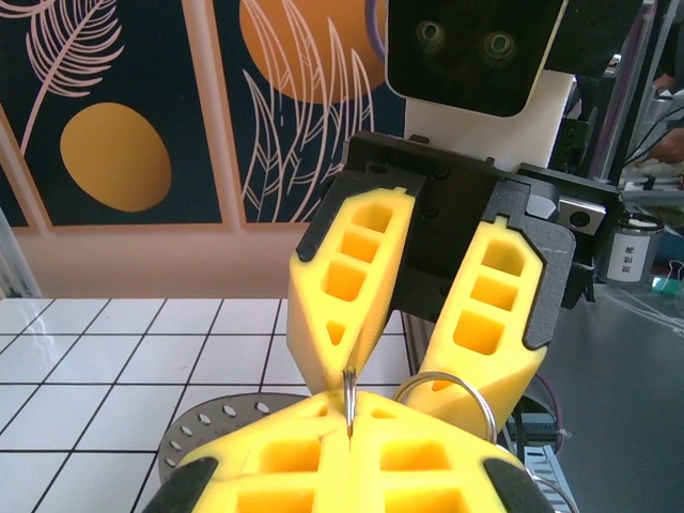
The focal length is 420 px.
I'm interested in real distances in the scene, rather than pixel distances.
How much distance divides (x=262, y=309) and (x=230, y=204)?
18.5cm

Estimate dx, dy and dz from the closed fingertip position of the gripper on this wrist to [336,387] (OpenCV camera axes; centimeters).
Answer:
(-0.2, -0.5, 0.3)

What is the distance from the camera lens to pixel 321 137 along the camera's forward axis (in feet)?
2.14

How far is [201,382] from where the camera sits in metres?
0.56

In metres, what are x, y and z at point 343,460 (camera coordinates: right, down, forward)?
(0.001, 0.031, 0.064)

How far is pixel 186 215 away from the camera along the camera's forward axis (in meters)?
0.73

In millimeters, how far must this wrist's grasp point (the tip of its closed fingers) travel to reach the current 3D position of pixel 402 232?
53

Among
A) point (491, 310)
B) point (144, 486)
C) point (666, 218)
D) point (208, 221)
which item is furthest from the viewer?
point (666, 218)

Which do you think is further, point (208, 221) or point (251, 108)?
point (208, 221)

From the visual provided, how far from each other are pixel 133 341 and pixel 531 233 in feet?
2.12

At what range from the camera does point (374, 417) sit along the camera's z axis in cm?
7.9

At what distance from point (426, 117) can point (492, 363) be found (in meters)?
0.09

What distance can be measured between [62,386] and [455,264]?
60.5 centimetres

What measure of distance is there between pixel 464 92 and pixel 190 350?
58.6 cm

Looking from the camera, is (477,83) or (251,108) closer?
(477,83)

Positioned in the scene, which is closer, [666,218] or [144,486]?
[144,486]

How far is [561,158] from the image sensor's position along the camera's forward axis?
0.747 feet

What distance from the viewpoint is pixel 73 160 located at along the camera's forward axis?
68.7cm

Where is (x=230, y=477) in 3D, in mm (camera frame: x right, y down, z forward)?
(-16, 31, 60)

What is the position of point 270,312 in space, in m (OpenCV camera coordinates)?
(-0.112, 0.087, 0.689)

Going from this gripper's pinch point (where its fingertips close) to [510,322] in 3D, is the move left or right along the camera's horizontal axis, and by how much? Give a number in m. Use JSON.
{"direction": "right", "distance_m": 0.040}

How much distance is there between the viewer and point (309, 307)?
0.350 ft

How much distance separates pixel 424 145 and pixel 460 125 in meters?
0.01

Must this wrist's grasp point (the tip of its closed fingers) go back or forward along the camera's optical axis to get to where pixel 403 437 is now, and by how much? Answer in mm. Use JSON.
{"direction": "back", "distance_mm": 22}

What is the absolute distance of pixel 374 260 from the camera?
0.12 metres

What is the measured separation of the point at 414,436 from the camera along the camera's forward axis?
7.1 cm

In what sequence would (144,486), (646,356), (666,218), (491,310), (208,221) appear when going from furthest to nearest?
(666,218), (208,221), (646,356), (144,486), (491,310)
